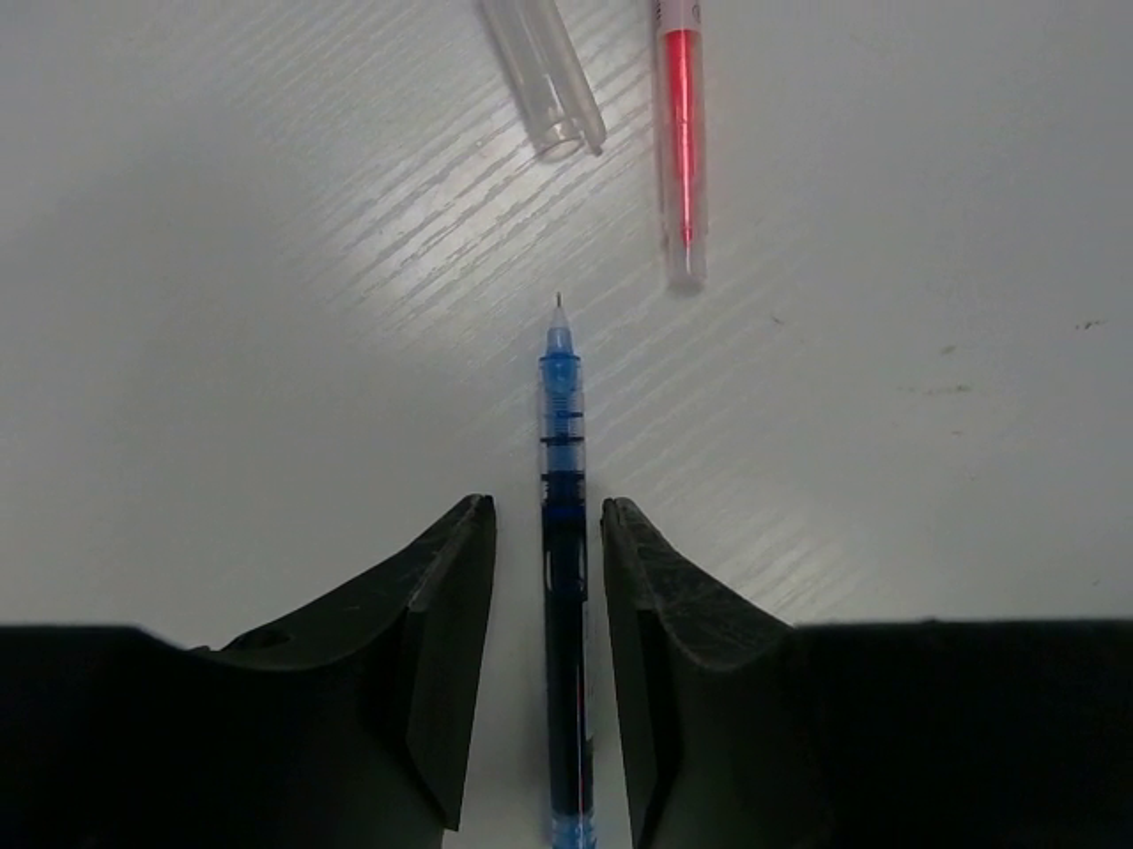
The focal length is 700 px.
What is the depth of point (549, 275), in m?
0.154
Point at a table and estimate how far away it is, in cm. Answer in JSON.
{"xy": [213, 321], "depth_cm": 15.0}
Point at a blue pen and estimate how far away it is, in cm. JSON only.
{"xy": [563, 531], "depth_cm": 14.9}
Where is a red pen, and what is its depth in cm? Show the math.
Location: (680, 124)
Opposite edges: (657, 147), (703, 145)
Span in pixels = sqrt((703 - 657)^2 + (147 - 145)^2) = 46 px
Real span: about 1.0 cm
Depth = focal length * real span / span in pixels = 700 * 1.0 / 46 = 15.2 cm
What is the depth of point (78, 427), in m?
0.148
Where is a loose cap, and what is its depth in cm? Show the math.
Location: (544, 73)
Opposite edges: (510, 88), (577, 60)
Span in pixels = sqrt((577 - 510)^2 + (88 - 60)^2) = 73 px
Real span: about 1.6 cm
Depth = focal length * real span / span in pixels = 700 * 1.6 / 73 = 15.3 cm
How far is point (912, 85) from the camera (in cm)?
15.9
